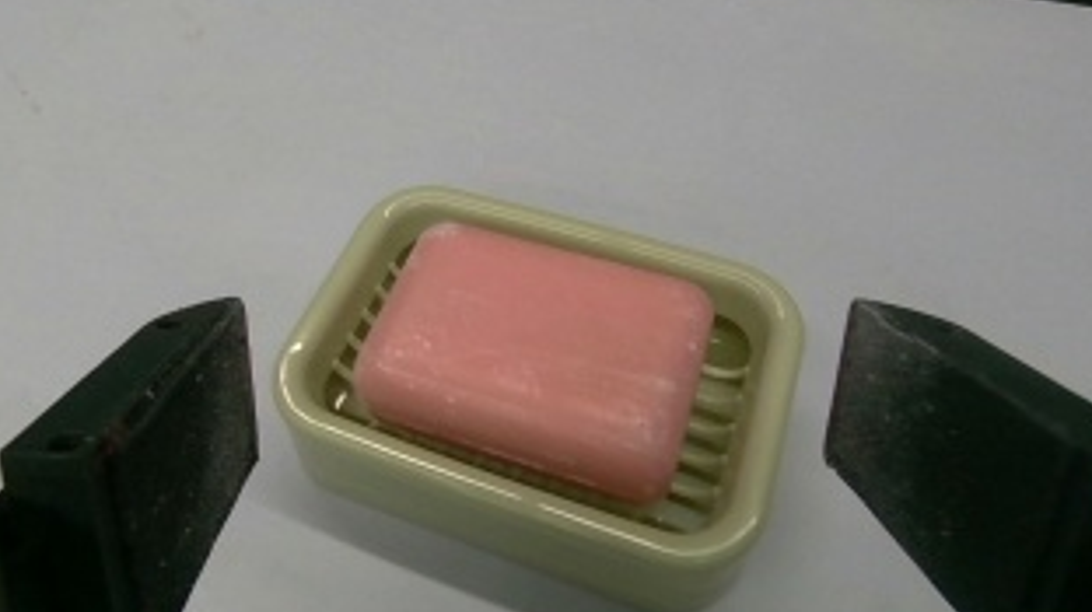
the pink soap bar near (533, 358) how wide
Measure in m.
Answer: 0.053
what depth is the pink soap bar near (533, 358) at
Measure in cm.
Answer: 17.3
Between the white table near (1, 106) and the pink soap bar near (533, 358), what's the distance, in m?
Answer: 0.263
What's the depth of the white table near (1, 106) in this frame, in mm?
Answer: 307
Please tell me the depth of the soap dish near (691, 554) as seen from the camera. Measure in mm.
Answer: 159
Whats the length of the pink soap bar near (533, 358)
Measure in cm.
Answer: 7.4
